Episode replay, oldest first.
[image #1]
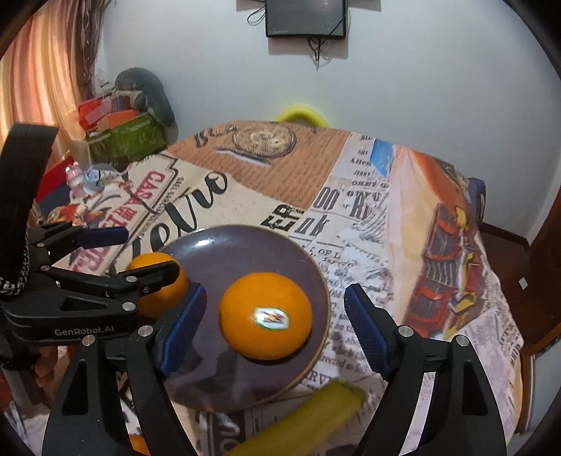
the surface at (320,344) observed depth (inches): 5.7
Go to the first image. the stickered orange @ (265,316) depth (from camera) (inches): 5.0
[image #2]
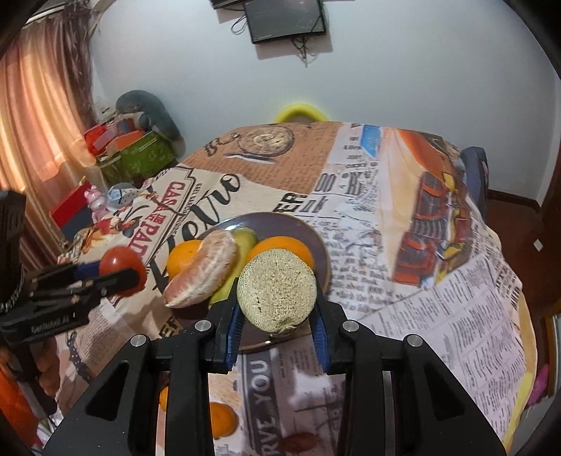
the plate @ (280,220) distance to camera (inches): 11.3
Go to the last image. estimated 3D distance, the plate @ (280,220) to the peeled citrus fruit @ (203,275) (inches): 5.2
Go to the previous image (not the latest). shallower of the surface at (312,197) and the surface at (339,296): surface at (339,296)
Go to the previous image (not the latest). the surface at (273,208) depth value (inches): 12.6
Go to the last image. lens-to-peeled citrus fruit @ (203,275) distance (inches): 7.6
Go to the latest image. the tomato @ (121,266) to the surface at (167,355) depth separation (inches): 3.5
